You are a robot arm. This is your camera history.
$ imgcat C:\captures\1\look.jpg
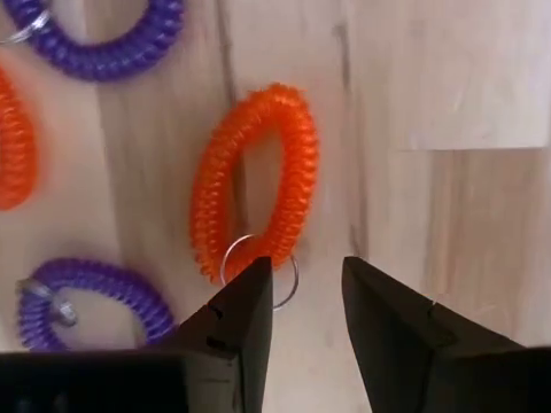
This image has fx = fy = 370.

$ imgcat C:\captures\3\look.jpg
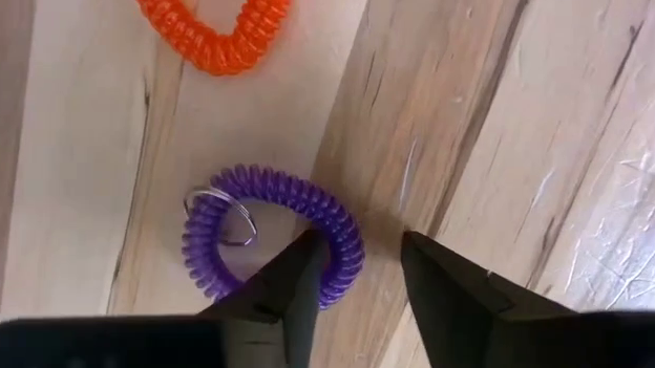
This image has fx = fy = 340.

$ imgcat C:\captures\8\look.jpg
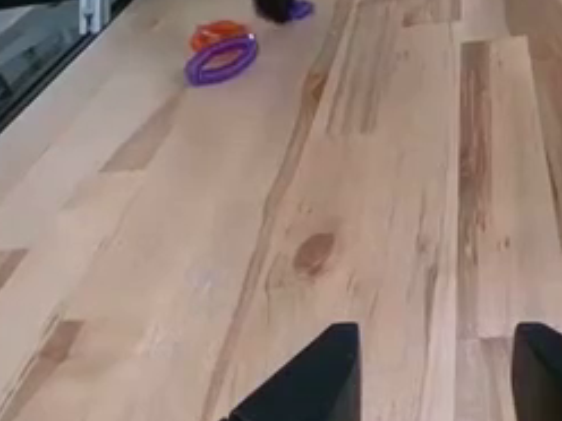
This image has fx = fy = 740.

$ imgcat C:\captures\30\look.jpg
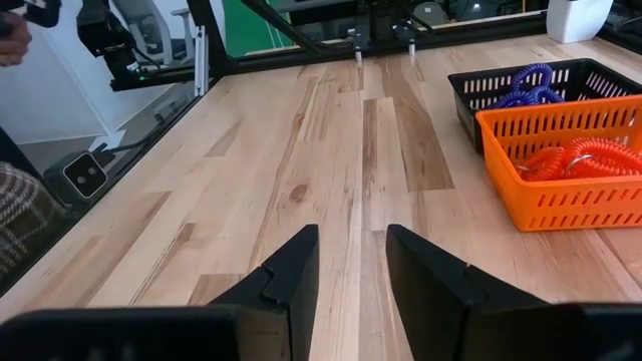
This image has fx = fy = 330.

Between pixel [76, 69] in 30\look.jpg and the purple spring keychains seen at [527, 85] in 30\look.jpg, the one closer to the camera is the purple spring keychains seen at [527, 85] in 30\look.jpg.
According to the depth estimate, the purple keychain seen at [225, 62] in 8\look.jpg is 54 cm from the camera.
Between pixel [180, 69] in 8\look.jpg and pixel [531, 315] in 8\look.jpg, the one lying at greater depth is pixel [180, 69] in 8\look.jpg.
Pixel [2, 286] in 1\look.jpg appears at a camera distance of 14 cm.
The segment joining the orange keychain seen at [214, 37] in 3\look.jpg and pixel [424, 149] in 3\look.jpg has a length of 6 cm.
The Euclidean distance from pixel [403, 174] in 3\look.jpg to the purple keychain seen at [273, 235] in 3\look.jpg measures 4 cm.
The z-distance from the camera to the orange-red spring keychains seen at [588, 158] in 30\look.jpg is 25 cm.
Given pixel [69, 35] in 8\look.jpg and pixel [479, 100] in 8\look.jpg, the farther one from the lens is pixel [69, 35] in 8\look.jpg.
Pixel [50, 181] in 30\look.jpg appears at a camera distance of 35 cm.
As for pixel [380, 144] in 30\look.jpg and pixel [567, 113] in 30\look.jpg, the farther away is pixel [380, 144] in 30\look.jpg.
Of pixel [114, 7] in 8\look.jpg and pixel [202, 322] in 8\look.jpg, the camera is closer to pixel [202, 322] in 8\look.jpg.
